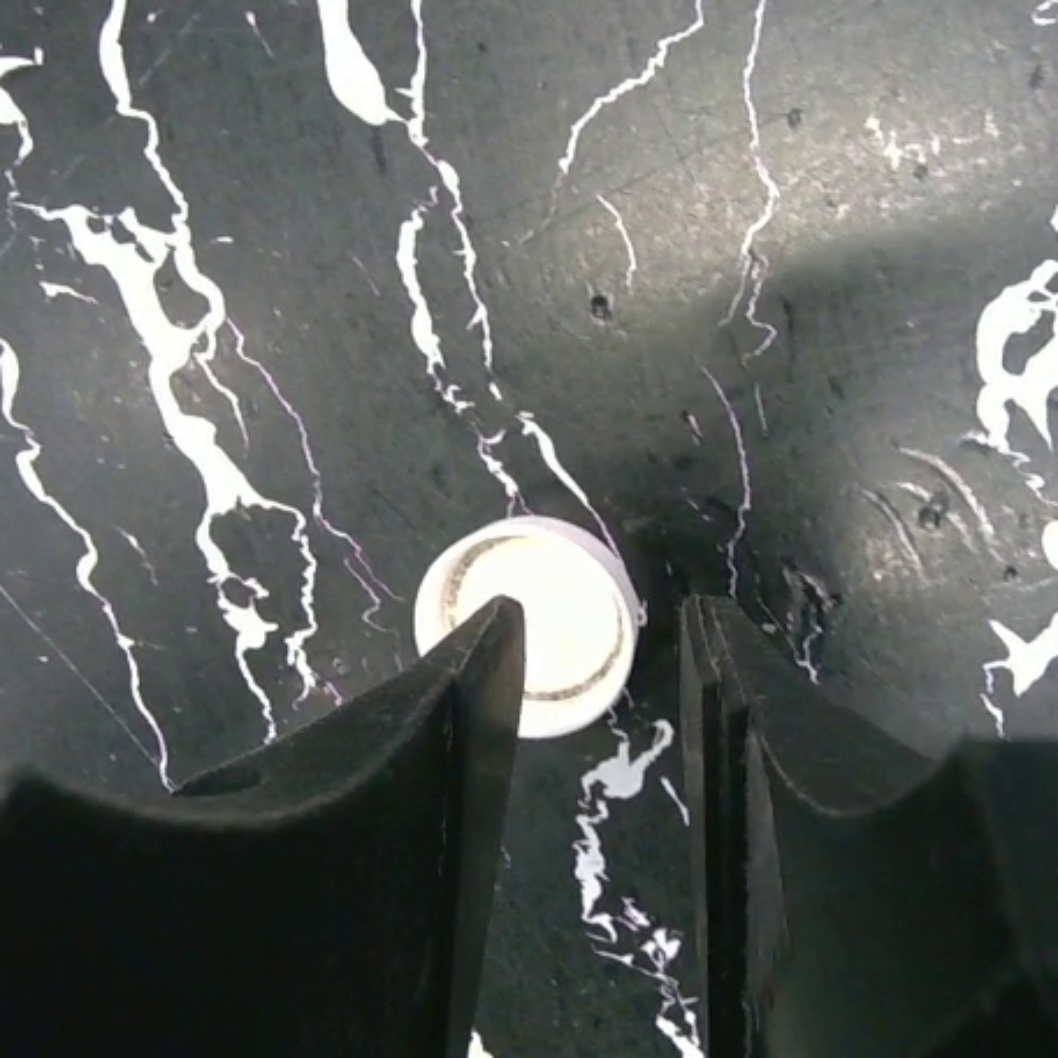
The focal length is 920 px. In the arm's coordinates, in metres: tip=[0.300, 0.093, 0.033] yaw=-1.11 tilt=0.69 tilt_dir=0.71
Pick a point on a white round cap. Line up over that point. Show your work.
White round cap: at (548, 564)
Where the gripper would land: (623, 582)
Gap right in the image ≈ -0.015 m
Gap up in the image ≈ 0.002 m
Image right, in the arm's axes = (cos(yaw), sin(yaw)) = (cos(-1.11), sin(-1.11)) = (0.445, -0.896)
Image up, in the arm's axes = (-sin(yaw), cos(yaw)) = (0.896, 0.445)
Move = gap right × image right + gap up × image up = -0.015 × (0.445, -0.896) + 0.002 × (0.896, 0.445) = (-0.005, 0.014) m
New position = tip + move = (0.300, 0.093) + (-0.005, 0.014) = (0.295, 0.107) m
Distance to move = √((-0.005)² + 0.014²) = 0.015 m
Lined up before moving (within 0.02 m)? 0.015 < 0.02, so yes
